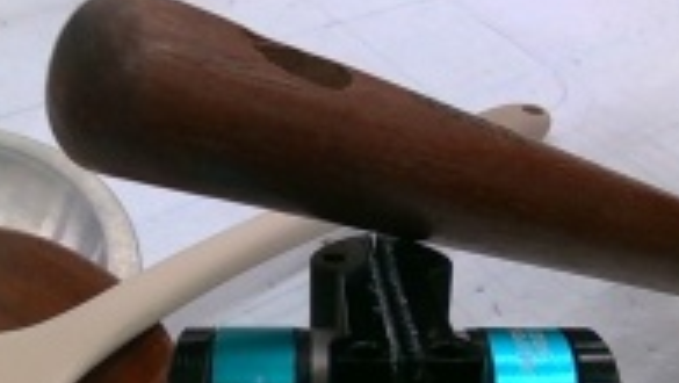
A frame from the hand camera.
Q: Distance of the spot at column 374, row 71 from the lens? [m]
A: 0.341 m
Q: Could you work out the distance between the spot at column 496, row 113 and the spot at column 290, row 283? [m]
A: 0.115 m
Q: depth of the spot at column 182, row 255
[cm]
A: 19.6 cm
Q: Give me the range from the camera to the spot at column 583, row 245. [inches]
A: 4.7 in
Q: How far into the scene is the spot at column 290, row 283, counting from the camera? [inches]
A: 9.4 in
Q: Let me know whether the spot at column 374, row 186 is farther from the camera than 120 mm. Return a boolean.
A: false
